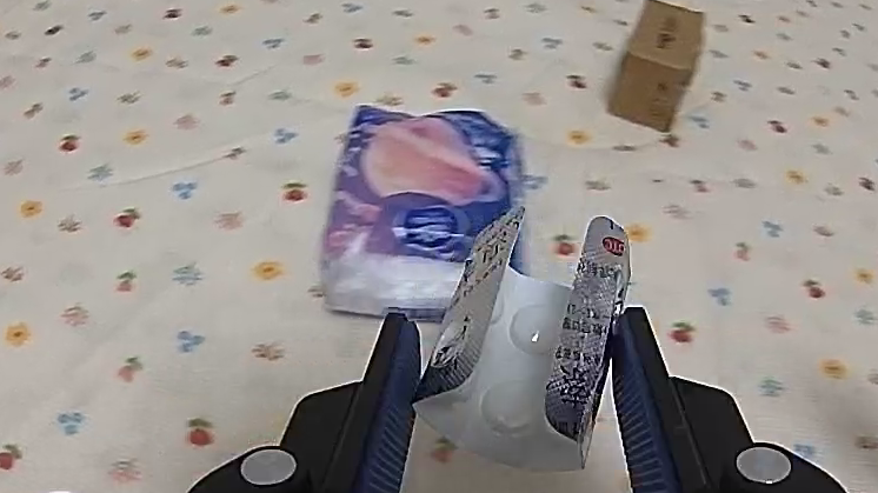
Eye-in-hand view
**Which side of the image centre is crowded by the small brown cardboard box at (664, 46), right or left?
[A] right [B] left**
[A] right

**Which half of the photo, left or right, would you crop off to keep the small brown cardboard box at (664, 46)?
[A] left [B] right**
[A] left

